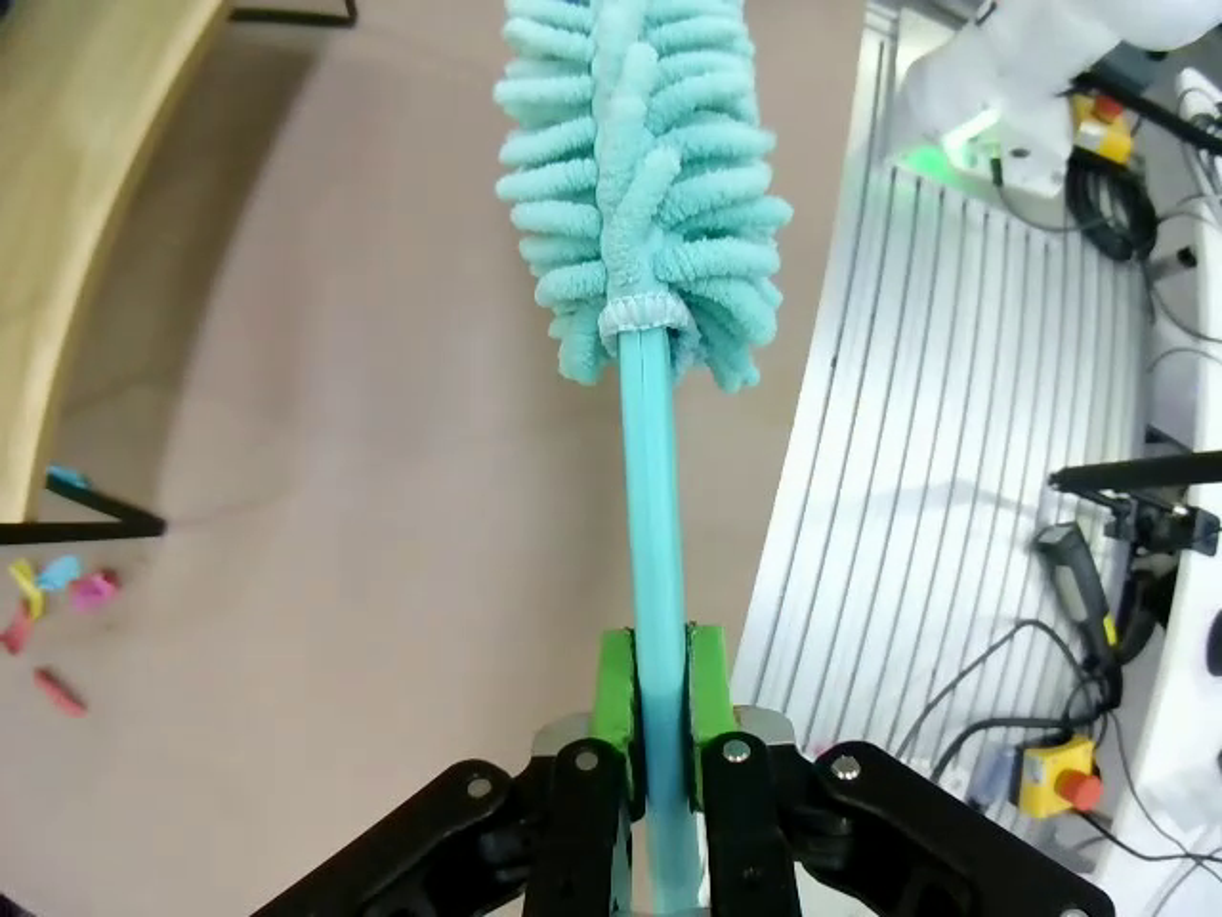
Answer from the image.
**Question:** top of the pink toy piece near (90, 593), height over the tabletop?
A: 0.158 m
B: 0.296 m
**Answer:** A

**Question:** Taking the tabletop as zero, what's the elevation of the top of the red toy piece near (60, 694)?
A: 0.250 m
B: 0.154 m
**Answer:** B

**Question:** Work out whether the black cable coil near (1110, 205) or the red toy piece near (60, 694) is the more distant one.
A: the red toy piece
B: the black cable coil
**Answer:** B

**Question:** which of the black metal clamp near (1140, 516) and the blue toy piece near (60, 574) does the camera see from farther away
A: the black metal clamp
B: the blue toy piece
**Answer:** A

